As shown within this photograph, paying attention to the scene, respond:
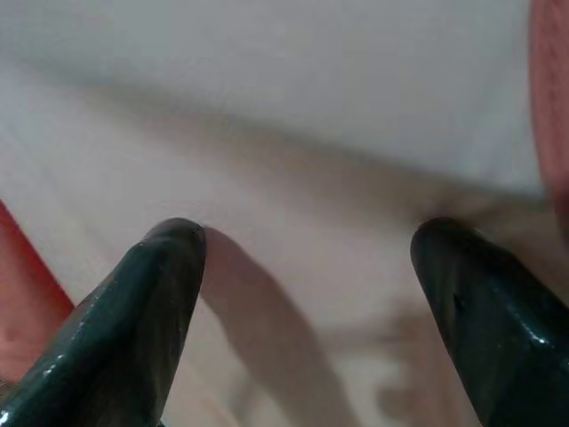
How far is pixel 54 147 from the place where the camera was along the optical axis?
10.8cm

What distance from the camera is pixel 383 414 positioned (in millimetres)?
145

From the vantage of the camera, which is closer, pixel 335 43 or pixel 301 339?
pixel 335 43

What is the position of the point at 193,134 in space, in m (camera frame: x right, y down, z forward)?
(-0.024, -0.020, 0.092)

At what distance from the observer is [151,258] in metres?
0.070

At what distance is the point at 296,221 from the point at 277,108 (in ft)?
0.109

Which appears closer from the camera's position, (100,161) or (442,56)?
(442,56)

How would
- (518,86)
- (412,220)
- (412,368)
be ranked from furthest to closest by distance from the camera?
(412,368)
(412,220)
(518,86)

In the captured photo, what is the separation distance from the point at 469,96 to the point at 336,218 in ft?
0.141

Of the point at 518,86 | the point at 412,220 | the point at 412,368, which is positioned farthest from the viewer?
the point at 412,368

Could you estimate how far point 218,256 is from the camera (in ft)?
0.366

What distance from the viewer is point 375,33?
0.072 m

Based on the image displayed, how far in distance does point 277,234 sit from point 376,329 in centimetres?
4.6

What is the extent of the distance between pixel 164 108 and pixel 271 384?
110 millimetres

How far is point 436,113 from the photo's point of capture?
0.254 feet

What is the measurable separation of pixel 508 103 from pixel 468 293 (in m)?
0.039

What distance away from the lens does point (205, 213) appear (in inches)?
4.12

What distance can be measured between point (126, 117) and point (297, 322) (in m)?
0.083

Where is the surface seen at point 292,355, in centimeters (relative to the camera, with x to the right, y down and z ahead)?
(0.1, 5.2, 13.4)

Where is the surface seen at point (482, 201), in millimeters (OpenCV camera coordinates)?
(46, -3, 87)

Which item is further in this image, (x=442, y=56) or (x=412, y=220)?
(x=412, y=220)

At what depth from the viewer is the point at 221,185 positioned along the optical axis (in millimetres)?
99

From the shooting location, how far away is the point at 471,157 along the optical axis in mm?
81
